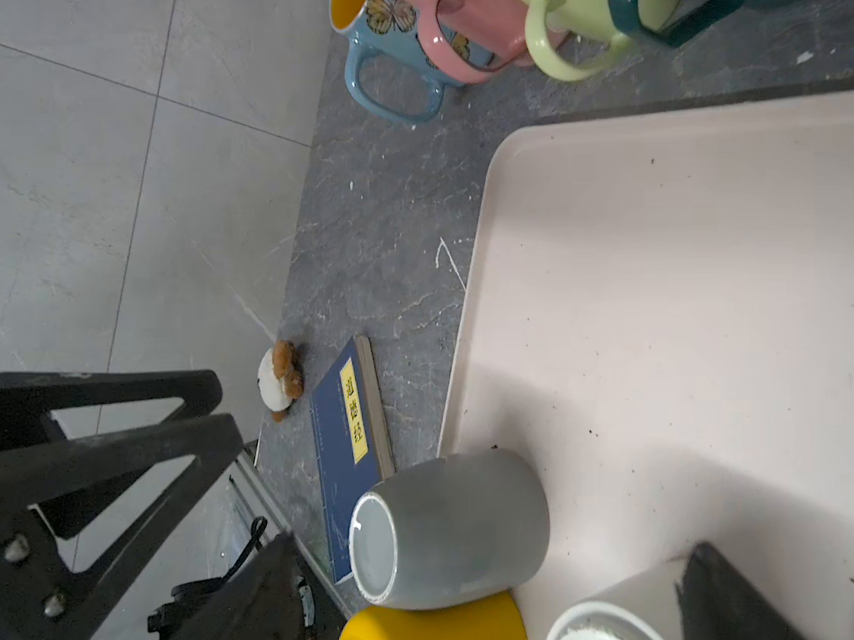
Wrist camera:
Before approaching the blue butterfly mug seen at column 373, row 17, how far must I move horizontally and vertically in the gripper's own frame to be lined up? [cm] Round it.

9 cm left, 8 cm up

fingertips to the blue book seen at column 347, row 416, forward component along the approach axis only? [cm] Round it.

Roughly 33 cm

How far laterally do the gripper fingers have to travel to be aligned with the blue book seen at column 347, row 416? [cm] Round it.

15 cm left

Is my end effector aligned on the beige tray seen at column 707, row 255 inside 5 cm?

No

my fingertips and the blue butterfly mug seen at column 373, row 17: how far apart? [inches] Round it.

Roughly 14 in

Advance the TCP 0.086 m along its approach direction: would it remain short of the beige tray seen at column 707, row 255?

Yes

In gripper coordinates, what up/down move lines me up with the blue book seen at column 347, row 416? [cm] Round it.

25 cm down

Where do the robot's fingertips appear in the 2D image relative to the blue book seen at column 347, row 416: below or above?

Below

